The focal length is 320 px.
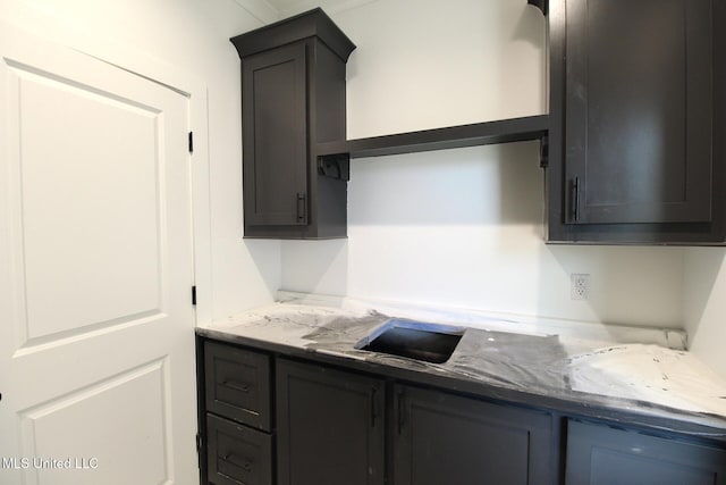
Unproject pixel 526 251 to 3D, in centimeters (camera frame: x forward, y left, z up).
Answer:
(153, -79, -4)

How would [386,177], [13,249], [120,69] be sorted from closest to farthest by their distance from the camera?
[13,249], [120,69], [386,177]

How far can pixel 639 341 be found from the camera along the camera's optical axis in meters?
1.33

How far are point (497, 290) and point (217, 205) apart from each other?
1.52 metres

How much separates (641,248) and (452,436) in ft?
3.69

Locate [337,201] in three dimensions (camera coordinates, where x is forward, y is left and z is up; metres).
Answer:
(1.82, 0.15, 0.24)

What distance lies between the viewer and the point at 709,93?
970mm

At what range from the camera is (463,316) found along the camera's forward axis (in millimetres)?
1630

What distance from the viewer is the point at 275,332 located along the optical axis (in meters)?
1.50

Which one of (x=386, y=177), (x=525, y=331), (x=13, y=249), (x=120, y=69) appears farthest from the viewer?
(x=386, y=177)

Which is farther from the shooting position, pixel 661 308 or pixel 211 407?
pixel 211 407

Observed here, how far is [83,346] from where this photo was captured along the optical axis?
117 centimetres

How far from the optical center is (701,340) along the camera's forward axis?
1.15 meters

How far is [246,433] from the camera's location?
1.46 metres

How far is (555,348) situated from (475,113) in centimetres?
114

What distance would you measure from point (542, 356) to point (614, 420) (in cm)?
34

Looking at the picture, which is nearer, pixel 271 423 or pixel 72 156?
pixel 72 156

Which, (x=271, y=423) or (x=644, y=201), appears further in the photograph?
(x=271, y=423)

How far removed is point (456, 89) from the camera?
1.63 meters

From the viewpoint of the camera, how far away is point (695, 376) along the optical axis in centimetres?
102

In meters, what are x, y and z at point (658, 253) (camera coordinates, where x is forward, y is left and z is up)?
(1.32, -1.24, -0.05)

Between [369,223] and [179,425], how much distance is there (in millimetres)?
1396

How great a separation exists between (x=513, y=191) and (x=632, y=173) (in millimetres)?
506
